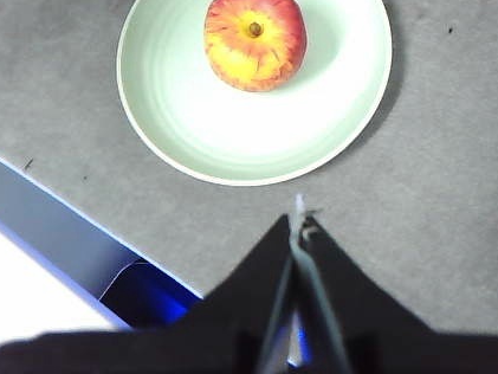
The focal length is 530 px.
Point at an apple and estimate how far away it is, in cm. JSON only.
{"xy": [256, 36], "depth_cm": 34.9}
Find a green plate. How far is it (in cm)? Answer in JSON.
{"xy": [224, 134], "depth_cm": 39.1}
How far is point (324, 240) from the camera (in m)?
0.113
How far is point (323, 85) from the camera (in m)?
0.395
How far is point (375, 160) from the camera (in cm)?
37.7
